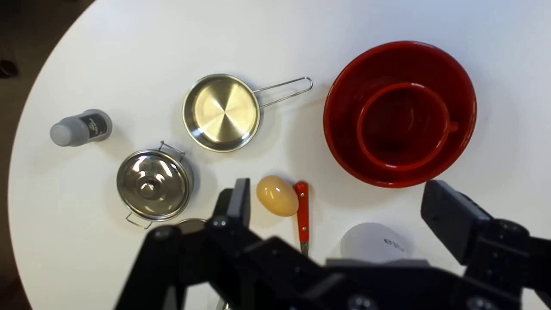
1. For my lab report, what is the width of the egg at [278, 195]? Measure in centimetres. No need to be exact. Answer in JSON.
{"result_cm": 4}
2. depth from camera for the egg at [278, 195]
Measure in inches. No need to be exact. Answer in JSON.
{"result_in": 16}
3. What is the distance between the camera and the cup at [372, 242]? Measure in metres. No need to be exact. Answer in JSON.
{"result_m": 0.39}
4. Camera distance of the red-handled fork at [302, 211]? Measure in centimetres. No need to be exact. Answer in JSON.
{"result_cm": 43}
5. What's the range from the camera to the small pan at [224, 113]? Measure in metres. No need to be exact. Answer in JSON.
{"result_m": 0.41}
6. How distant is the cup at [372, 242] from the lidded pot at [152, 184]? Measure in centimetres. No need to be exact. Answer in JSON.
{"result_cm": 29}
